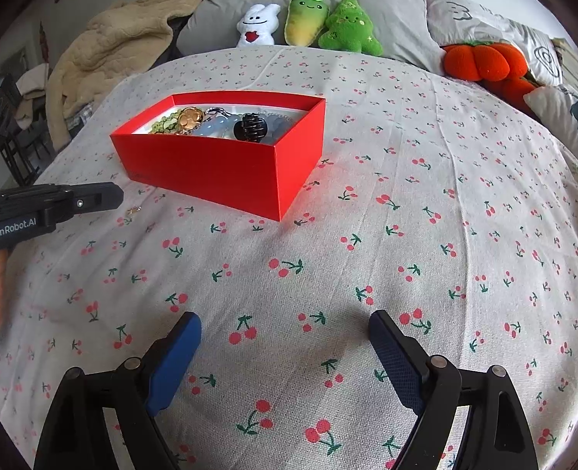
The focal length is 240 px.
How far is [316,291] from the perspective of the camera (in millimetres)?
120

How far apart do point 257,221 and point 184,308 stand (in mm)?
71

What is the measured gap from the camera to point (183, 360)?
8.2 cm

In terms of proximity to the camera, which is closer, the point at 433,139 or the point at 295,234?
the point at 295,234

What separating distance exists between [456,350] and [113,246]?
240 mm

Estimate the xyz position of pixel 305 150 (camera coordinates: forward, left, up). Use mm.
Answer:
(159, -11, 59)

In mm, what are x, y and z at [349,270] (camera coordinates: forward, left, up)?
(126, -33, -19)

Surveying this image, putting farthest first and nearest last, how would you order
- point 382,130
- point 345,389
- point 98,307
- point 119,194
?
point 382,130
point 119,194
point 98,307
point 345,389

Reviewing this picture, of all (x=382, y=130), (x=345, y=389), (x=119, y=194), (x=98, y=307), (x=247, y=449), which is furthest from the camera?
(x=382, y=130)

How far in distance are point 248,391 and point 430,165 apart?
0.224 m

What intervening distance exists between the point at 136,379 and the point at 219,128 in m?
0.171

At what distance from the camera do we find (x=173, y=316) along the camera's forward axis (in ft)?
0.374

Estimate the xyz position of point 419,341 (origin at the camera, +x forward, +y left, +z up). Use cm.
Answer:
(9.7, -6.6, -5.2)

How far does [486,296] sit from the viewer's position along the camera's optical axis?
0.107 m

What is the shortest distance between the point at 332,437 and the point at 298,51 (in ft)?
1.744

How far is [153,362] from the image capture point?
0.065 m

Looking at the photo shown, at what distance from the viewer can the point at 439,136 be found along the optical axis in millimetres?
231

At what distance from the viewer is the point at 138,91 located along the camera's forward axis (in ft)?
1.434

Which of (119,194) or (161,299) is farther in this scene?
(119,194)

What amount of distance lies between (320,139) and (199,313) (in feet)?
0.528

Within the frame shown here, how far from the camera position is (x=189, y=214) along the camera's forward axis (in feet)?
0.525

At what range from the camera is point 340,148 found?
206 mm

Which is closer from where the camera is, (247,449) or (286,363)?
(247,449)
